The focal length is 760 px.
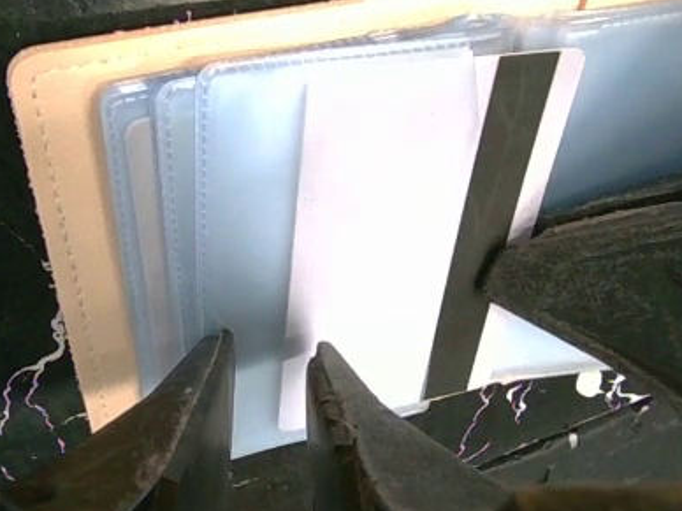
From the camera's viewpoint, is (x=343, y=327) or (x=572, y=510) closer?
(x=572, y=510)

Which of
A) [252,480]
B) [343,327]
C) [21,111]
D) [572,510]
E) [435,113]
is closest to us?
[572,510]

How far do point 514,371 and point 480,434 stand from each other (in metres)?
0.033

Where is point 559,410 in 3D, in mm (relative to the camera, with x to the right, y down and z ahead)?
(63, 45, 227)

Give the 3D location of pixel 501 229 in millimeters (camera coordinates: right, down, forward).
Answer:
(33, -5, 161)

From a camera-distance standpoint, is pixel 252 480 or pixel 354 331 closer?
pixel 354 331

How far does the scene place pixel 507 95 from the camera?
0.141 m

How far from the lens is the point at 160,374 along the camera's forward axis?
15.0 centimetres

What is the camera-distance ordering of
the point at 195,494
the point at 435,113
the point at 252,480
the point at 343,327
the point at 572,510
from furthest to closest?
1. the point at 252,480
2. the point at 343,327
3. the point at 435,113
4. the point at 195,494
5. the point at 572,510

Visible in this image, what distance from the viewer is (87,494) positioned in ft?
0.232

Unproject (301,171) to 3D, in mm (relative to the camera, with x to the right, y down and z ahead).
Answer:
(-7, -15, 132)

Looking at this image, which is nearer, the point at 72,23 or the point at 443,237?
the point at 72,23

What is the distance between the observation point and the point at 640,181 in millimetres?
169

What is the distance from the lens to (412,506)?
70mm

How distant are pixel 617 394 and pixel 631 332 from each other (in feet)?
0.300

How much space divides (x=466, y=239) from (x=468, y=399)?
0.064m

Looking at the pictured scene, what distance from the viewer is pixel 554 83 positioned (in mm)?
145

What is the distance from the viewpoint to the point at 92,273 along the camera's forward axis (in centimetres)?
13.3

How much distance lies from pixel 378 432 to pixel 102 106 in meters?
0.064

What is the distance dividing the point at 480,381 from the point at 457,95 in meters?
0.081

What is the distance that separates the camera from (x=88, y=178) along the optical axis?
123mm

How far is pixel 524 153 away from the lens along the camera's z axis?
15.1 cm
